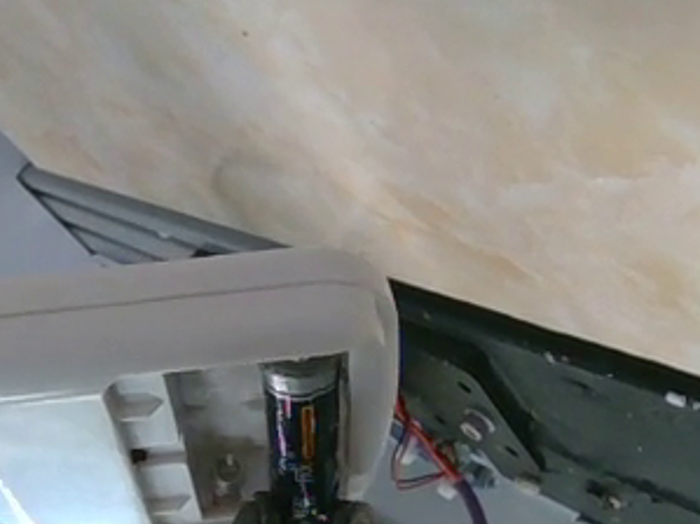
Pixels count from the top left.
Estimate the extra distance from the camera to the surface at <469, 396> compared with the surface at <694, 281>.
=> about 137 millimetres
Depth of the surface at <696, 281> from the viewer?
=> about 222 millimetres
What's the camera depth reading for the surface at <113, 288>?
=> about 113 millimetres
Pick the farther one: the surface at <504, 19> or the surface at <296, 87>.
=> the surface at <296, 87>
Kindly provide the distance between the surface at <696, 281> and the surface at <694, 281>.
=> about 1 millimetre
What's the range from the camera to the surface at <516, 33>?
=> about 195 millimetres
